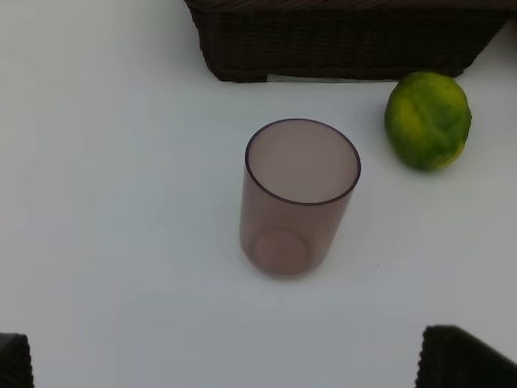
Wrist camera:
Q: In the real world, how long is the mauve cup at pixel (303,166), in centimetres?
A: 10.4
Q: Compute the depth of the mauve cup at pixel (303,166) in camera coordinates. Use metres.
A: 0.368
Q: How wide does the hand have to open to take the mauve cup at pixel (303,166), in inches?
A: 2.4
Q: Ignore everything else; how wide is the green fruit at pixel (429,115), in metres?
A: 0.063
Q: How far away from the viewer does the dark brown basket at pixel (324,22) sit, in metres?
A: 0.462
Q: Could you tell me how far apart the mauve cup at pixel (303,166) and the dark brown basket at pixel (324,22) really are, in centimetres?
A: 15.3
